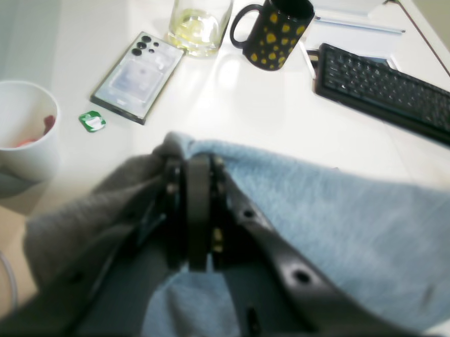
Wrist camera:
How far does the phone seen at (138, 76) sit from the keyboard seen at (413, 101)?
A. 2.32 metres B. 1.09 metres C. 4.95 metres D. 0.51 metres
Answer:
D
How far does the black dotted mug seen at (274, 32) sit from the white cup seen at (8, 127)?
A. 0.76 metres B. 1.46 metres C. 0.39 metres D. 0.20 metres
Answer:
C
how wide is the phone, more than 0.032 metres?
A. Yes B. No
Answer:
A
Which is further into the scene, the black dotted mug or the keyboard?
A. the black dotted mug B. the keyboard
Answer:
B
